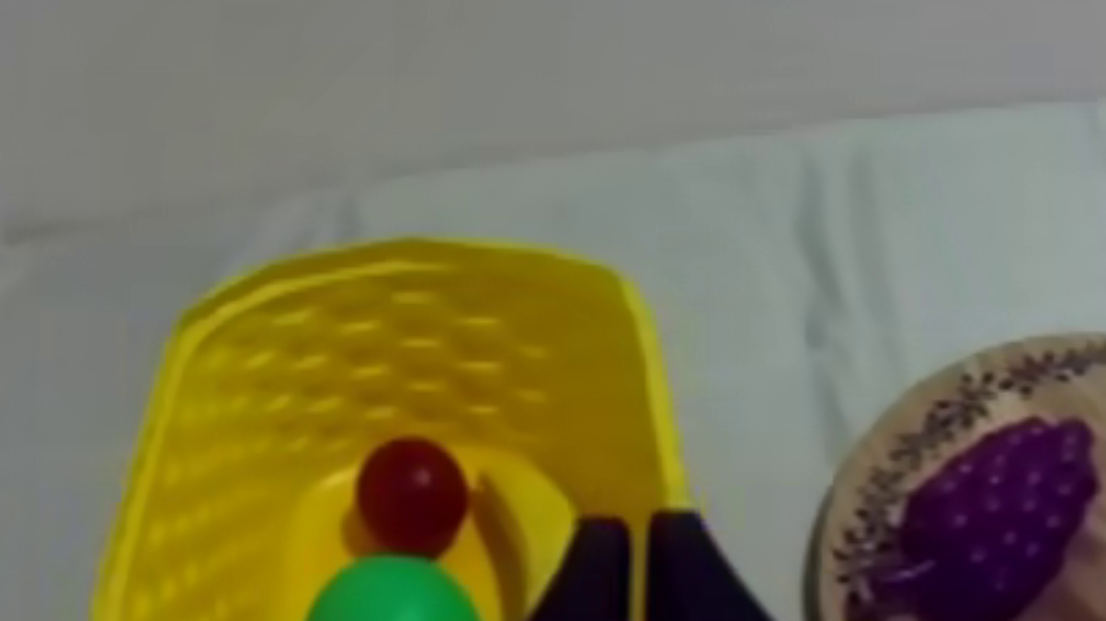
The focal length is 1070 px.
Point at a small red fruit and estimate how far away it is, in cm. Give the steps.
Position in the image: (409, 487)
Edges: (357, 484), (467, 507)
Span in pixels = √((467 − 357)² + (507 − 484)²) = 112 px
Real span ≈ 4.7 cm
Depth = focal length × real span / span in pixels = 1070 × 4.7 / 112 = 44.9 cm
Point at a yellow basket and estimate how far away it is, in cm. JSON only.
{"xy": [473, 346], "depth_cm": 46.4}
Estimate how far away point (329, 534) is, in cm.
45.4
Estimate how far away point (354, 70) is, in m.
0.655
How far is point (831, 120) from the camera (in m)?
0.708
